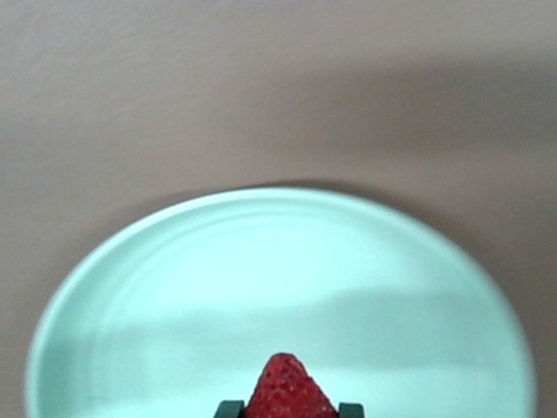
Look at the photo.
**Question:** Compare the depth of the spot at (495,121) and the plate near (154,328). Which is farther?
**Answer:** the plate near (154,328)

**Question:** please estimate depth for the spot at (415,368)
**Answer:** 8.7 in

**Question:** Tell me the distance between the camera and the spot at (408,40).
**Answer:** 7.4 in

